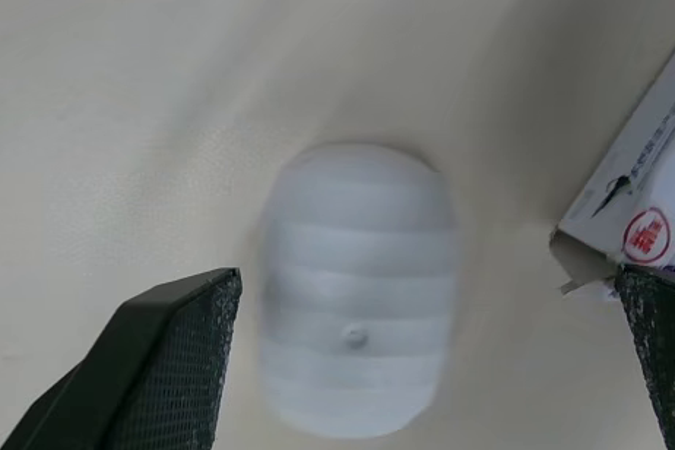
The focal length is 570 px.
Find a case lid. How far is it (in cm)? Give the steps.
Position in the image: (357, 309)
Edges: (359, 142), (359, 437)
Apparent size = 437 - 142 = 295 px
Real size ≈ 6.5 cm
Depth = focal length * real size / apparent size = 570 * 6.5 / 295 = 12.6 cm
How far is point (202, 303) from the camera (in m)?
0.083
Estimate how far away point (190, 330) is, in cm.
7.8
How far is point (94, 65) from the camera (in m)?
0.122
